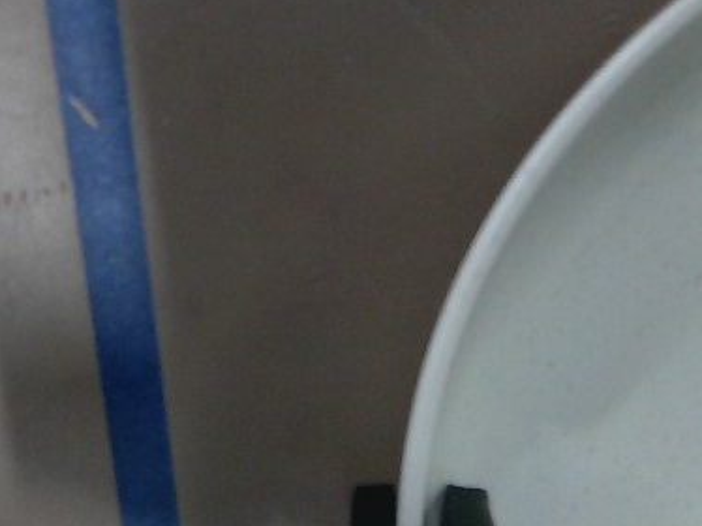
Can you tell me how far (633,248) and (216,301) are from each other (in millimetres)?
74

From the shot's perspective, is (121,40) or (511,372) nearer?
(121,40)

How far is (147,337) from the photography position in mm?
148

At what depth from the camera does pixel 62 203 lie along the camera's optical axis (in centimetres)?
13.6

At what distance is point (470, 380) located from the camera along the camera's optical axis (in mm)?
156

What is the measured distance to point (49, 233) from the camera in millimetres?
137

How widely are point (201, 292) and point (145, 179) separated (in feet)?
0.07

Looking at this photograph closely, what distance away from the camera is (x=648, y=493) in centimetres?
17.2

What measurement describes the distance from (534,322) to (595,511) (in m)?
0.04

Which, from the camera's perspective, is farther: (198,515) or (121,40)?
(198,515)

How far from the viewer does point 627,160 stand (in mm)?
151

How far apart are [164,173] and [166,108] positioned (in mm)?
11

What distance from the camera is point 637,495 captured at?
0.563 feet

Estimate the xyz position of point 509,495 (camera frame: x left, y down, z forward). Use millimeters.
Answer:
(-30, 44, 166)

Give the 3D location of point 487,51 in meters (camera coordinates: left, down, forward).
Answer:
(-0.023, -0.035, 0.145)

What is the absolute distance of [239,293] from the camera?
14.9cm

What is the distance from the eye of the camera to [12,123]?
13.1cm

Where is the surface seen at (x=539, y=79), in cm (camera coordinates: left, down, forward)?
(-3.2, -3.1, 14.8)

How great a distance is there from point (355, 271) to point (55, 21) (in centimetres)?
6.3
